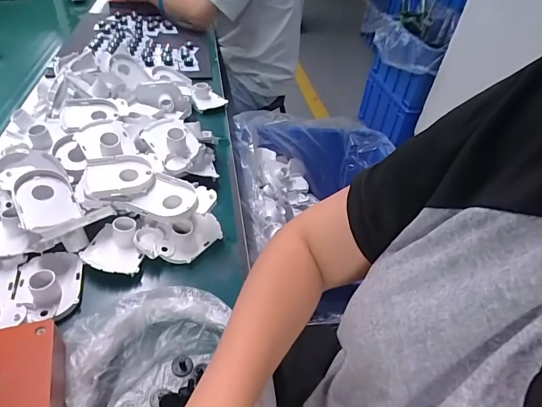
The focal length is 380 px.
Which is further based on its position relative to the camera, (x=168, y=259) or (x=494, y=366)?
(x=168, y=259)

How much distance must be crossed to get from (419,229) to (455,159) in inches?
2.15

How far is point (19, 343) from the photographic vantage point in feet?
0.92

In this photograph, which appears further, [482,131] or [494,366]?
[482,131]

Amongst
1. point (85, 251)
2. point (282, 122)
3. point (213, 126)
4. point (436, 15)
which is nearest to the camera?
point (85, 251)

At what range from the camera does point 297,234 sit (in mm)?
377

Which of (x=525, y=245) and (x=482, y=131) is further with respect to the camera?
(x=482, y=131)

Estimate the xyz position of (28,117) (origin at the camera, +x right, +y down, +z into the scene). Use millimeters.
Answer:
(-373, -132, 564)

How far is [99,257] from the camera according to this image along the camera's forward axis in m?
0.43

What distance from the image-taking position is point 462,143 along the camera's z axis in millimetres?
250

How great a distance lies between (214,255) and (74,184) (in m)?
0.21

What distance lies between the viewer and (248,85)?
1.27 metres

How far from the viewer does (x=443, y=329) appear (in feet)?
0.77

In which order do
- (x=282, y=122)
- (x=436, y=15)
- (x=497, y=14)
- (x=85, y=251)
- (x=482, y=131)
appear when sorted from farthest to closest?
(x=436, y=15)
(x=497, y=14)
(x=282, y=122)
(x=85, y=251)
(x=482, y=131)

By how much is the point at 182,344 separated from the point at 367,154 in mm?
743

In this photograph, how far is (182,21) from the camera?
3.582 ft

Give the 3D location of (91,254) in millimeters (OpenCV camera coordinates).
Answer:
(-208, 59, 424)

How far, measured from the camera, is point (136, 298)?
1.196ft

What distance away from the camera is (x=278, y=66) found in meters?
1.28

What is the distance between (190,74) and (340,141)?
42.5cm

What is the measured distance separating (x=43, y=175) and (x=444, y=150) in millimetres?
431

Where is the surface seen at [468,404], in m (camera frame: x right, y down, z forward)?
(0.103, 0.106, 0.204)

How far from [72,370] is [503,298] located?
323 millimetres
